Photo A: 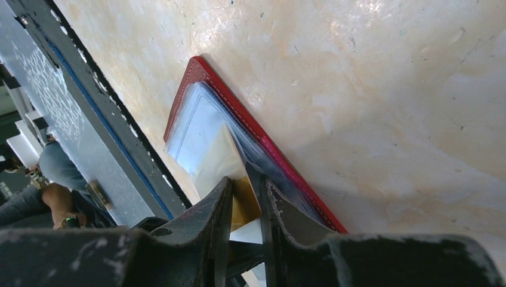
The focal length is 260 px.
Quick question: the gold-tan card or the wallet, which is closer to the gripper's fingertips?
the gold-tan card
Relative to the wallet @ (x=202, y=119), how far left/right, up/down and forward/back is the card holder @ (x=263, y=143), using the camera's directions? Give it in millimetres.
36 mm to the right, 15 mm down, 22 mm back
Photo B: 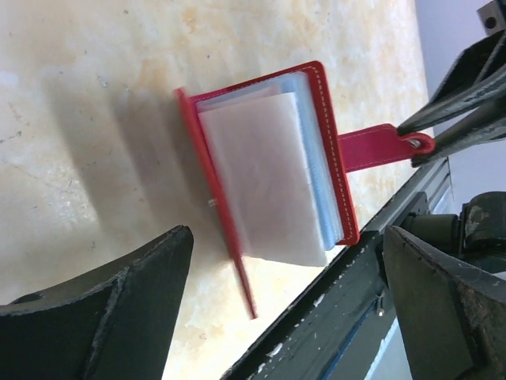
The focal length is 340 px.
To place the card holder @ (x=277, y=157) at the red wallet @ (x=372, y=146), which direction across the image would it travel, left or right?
right
